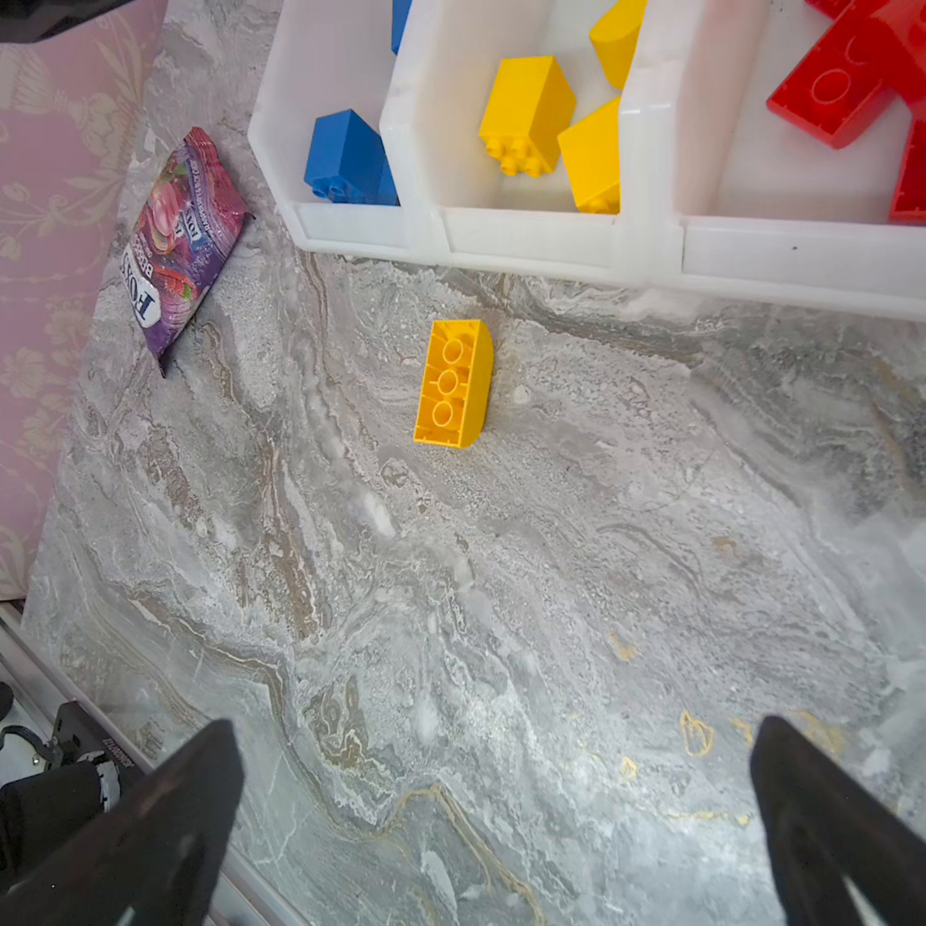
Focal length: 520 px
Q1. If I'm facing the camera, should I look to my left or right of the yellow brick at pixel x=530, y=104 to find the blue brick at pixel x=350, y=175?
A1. right

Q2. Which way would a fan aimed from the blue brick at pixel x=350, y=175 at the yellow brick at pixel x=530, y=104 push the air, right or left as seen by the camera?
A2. right

